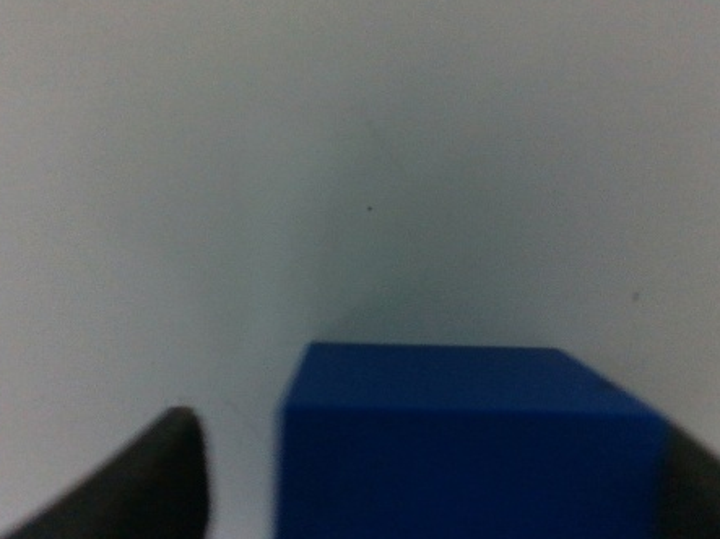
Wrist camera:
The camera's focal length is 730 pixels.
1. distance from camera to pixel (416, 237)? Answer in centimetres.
15.9 centimetres
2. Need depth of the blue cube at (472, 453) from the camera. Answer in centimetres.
10.5 centimetres
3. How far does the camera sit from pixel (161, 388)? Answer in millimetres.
161 millimetres
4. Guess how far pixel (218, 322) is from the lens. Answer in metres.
0.160 metres
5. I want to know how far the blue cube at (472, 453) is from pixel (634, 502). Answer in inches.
0.9 inches
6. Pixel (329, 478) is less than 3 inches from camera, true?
no
